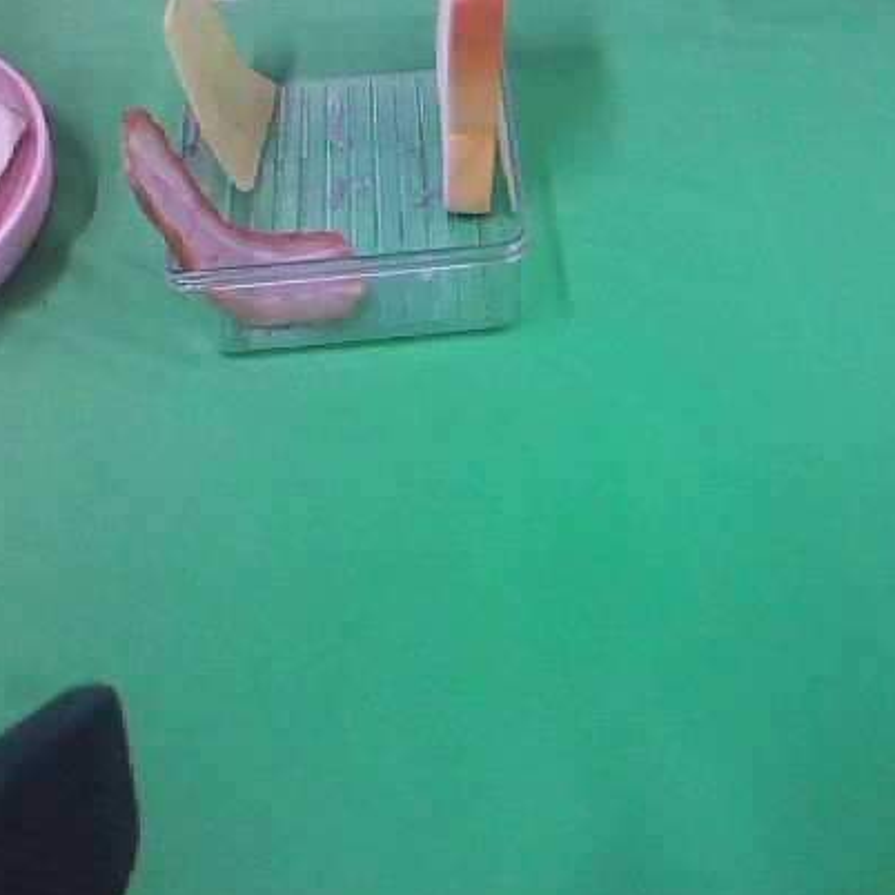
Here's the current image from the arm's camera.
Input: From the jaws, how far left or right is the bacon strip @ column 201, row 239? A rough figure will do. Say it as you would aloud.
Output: eleven centimetres left
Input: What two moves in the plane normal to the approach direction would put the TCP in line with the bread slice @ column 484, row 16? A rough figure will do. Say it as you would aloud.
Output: one centimetre left and eight centimetres up
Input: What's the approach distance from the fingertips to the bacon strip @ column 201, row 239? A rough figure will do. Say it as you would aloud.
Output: thirty-two centimetres
